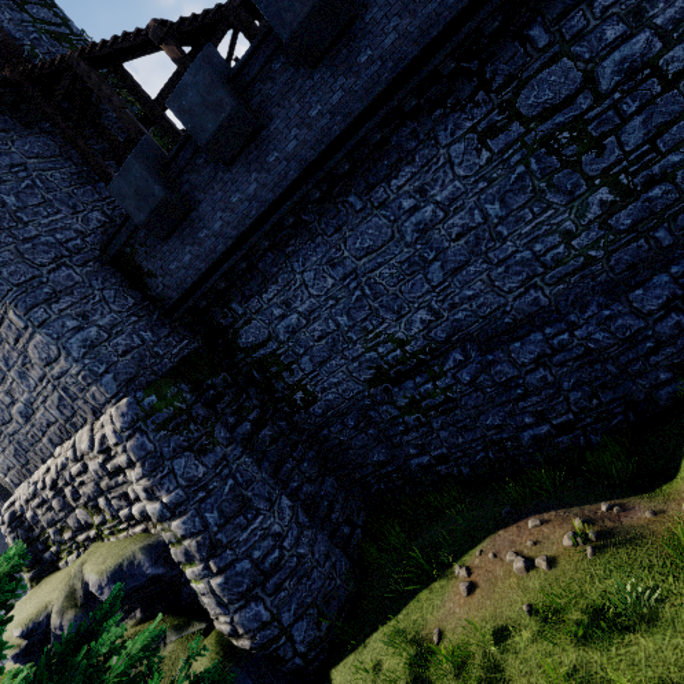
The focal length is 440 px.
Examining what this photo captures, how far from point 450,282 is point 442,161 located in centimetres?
294

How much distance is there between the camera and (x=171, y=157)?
11.4 meters

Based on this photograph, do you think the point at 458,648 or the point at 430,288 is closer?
the point at 458,648

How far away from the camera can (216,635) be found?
37.5 feet

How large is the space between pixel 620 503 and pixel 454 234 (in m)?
6.78

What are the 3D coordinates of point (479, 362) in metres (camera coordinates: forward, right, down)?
(11.57, 3.68, 0.55)

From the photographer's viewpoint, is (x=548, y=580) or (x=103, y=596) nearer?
(x=548, y=580)

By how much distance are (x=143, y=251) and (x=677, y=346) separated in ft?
45.7

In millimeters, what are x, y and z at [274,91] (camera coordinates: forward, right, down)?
(9923, -1484, -5591)

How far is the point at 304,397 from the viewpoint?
14514 mm

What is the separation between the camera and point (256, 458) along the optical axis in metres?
12.9

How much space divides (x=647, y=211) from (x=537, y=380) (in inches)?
177

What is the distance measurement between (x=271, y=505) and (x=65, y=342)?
6.82 meters

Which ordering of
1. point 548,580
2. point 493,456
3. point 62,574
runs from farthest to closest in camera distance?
point 62,574
point 493,456
point 548,580

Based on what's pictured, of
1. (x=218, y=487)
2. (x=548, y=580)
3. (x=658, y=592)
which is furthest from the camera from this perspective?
(x=218, y=487)

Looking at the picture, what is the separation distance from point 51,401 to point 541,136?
1461cm

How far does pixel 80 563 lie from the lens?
1383 cm

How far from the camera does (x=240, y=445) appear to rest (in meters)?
12.7

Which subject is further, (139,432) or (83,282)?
(83,282)

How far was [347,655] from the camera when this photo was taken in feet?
33.1

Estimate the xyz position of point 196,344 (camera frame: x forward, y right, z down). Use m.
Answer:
(14.31, -4.64, 0.09)

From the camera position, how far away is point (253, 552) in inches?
428

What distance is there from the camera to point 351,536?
44.6 ft
